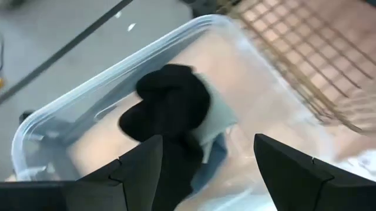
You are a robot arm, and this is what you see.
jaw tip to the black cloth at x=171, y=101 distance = 0.094 meters
